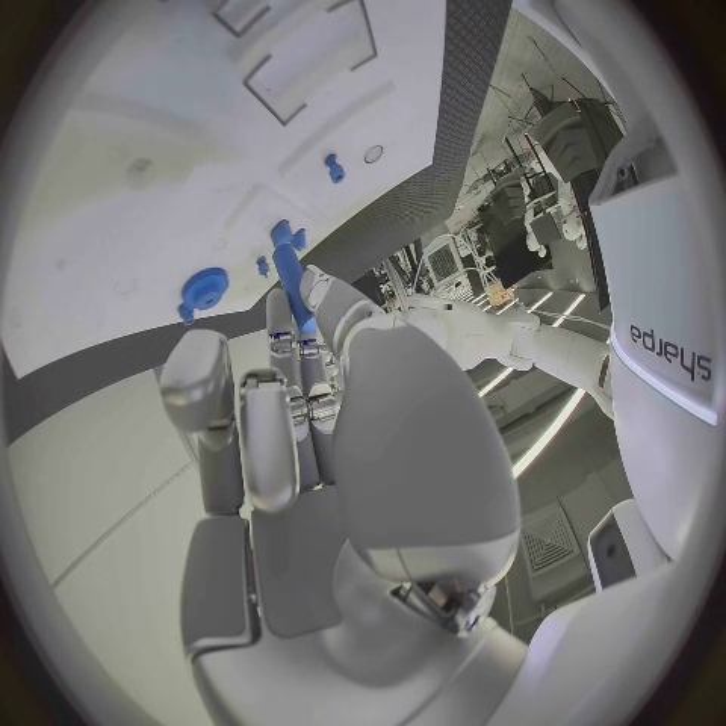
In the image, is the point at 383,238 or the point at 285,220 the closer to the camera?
the point at 285,220

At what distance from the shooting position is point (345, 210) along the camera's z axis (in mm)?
253

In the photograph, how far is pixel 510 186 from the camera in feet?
3.994

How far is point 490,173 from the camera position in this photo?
4.703 ft

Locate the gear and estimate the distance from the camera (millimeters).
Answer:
(201, 289), 195 millimeters

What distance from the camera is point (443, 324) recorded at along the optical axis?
0.328 meters

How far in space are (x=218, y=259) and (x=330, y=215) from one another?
0.483ft

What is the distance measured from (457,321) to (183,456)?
1.179 m

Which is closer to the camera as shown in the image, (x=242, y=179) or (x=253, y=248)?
(x=242, y=179)

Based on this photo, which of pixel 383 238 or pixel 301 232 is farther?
pixel 383 238

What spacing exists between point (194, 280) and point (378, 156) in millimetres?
232

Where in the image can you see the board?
(182,168)

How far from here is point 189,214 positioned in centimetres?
11.5

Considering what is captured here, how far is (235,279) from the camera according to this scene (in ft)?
0.811

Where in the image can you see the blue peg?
(295,289)

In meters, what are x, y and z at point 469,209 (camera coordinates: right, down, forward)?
(1.447, -1.559, 2.075)

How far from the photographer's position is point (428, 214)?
429mm

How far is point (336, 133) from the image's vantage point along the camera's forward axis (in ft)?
0.419

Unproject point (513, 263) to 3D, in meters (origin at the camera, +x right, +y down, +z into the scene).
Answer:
(2.115, -1.060, 2.127)

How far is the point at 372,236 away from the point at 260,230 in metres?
0.275
